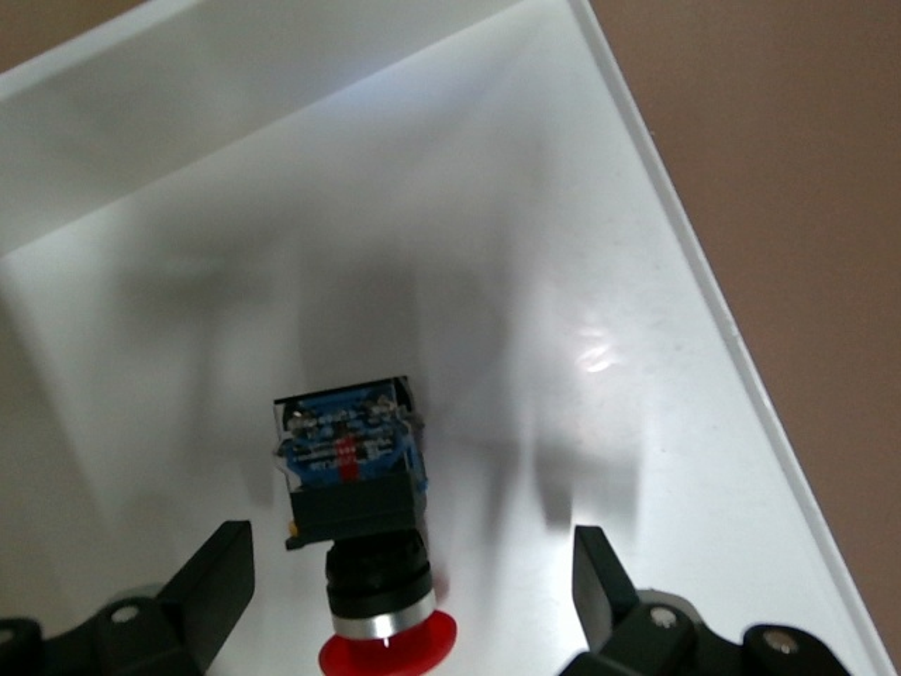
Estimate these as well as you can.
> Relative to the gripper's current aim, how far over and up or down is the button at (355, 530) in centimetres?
Adjust 1.5 centimeters left and 1.3 centimeters up.
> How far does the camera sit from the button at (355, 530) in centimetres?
Close to 14.0 centimeters.
